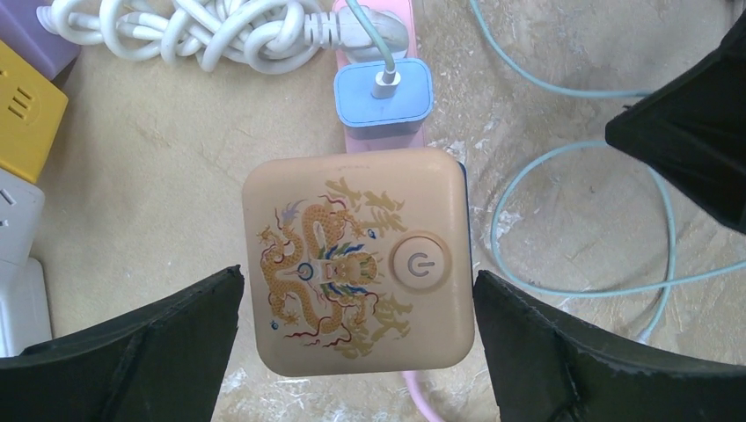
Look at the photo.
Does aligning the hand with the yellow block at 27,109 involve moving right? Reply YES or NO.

NO

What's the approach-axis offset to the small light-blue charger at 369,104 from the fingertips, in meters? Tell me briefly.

About 0.064 m along the axis.

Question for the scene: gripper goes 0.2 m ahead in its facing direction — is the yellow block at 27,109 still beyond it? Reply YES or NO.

NO

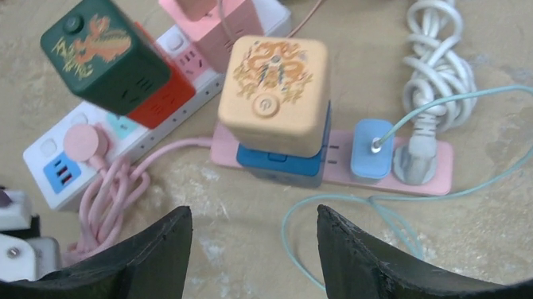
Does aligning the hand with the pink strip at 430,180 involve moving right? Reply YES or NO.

YES

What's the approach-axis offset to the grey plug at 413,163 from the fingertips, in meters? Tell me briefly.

About 0.091 m along the axis.

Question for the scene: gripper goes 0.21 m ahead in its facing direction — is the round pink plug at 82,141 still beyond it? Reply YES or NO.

NO

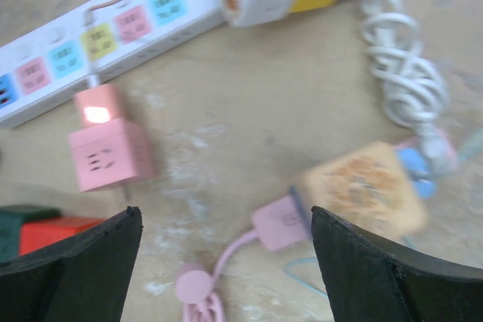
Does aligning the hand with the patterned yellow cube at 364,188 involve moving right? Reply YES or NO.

YES

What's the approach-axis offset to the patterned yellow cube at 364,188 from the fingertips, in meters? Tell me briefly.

About 0.022 m along the axis.

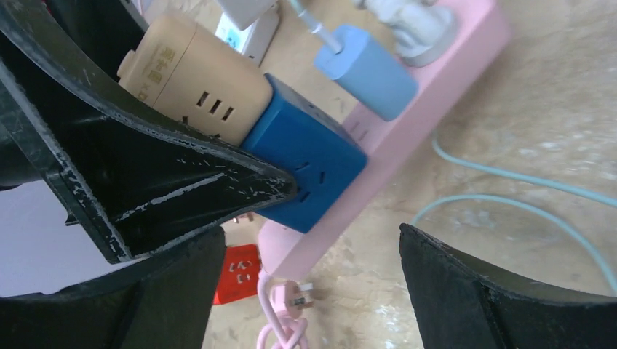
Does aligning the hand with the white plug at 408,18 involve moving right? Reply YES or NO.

YES

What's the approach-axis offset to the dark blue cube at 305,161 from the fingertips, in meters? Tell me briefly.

About 0.029 m along the axis.

